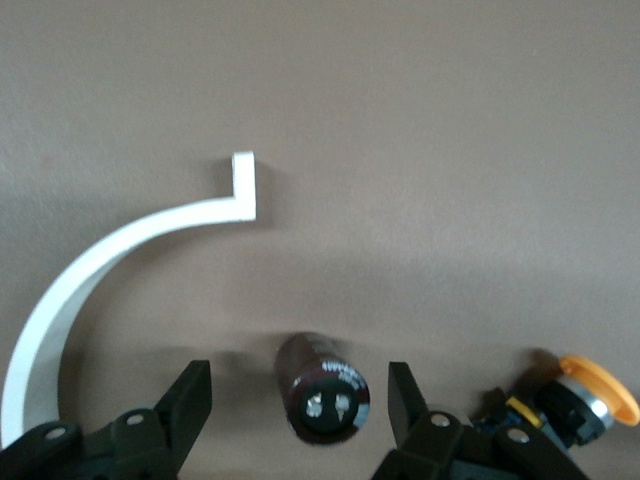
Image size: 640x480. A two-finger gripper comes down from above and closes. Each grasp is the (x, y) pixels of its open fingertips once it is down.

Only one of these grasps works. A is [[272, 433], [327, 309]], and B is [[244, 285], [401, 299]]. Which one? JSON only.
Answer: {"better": "A", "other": "misses"}

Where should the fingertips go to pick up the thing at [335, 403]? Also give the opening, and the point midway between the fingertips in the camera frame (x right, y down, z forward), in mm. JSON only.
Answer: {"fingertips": [[255, 408], [366, 344]], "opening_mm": 52, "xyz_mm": [-4, 54, 159]}

